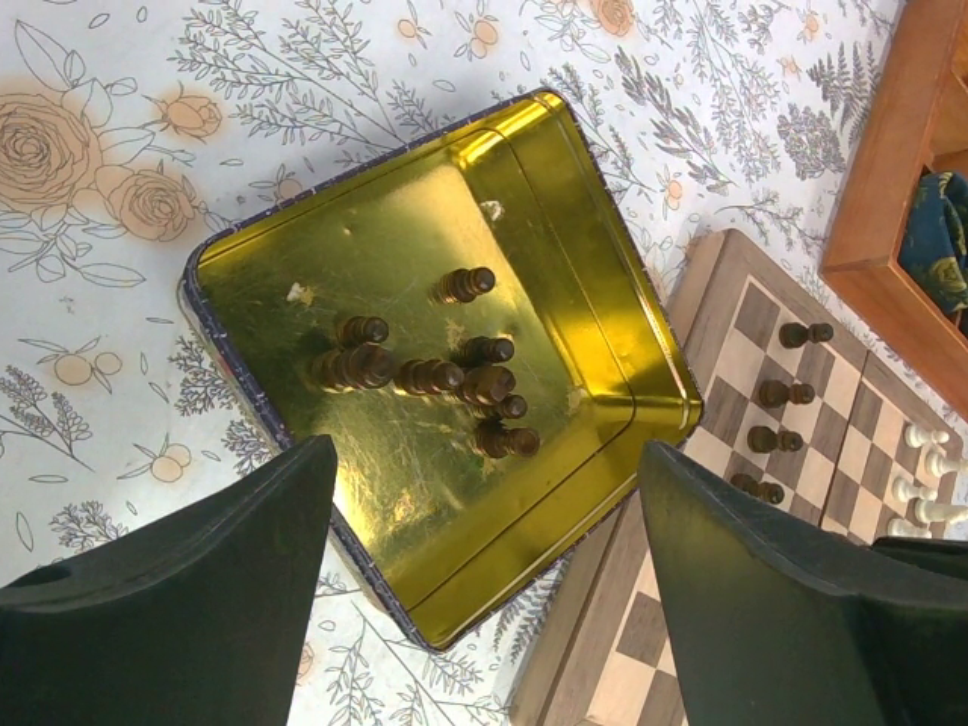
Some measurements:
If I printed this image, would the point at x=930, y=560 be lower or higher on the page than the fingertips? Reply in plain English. In the image, the point at x=930, y=560 appears lower than the fingertips.
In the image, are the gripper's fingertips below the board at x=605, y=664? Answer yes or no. No.
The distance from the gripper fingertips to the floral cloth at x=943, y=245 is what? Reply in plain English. That's about 38.0 centimeters.
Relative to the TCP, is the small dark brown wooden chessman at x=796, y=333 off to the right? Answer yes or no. Yes
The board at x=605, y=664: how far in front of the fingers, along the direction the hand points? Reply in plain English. About 1.0 centimeters.
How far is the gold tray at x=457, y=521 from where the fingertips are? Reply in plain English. Looks like 15.4 centimeters.
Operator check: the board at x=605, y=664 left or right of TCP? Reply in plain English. Right!
